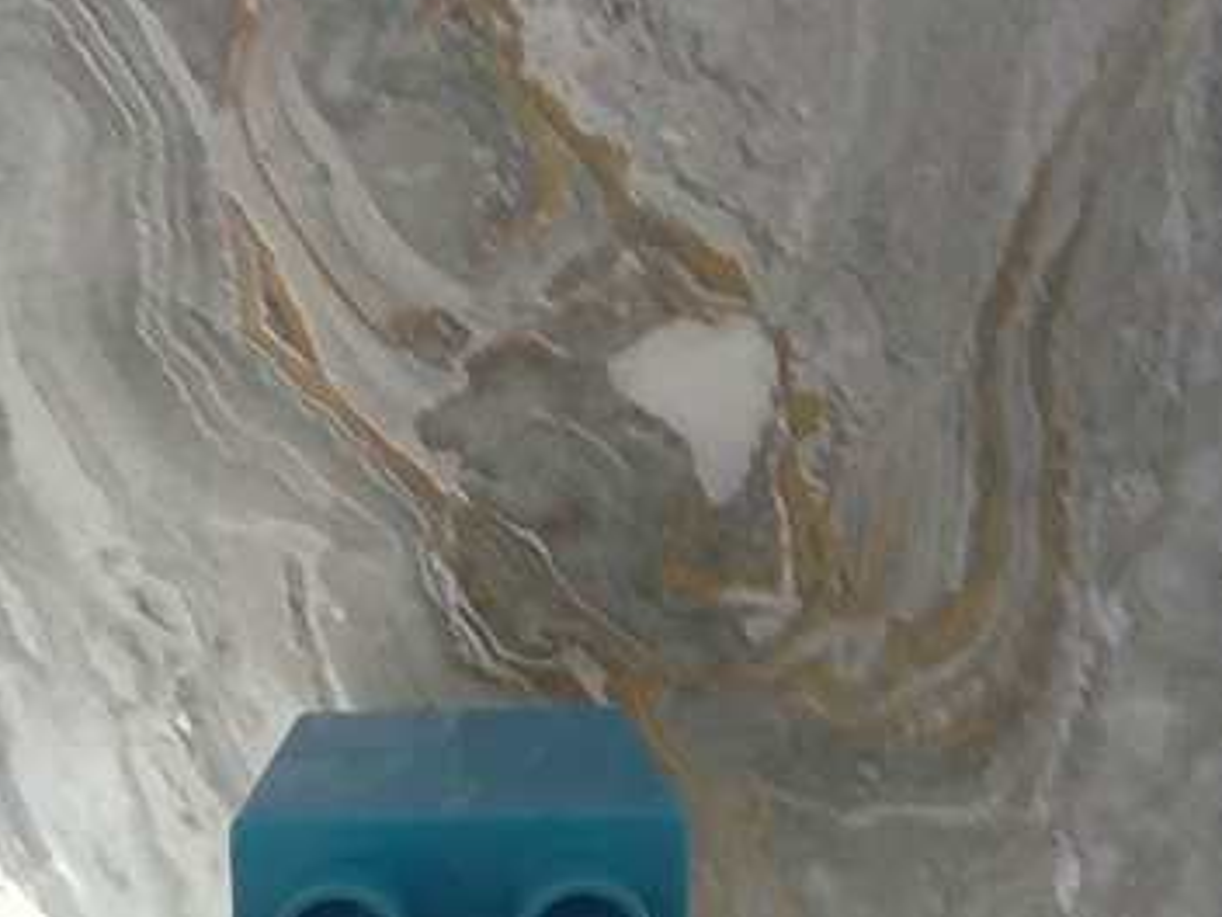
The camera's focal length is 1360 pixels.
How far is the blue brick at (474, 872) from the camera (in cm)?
9.2
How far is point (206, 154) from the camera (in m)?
0.16
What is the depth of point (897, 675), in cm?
16.8
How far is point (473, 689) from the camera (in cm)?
16.8
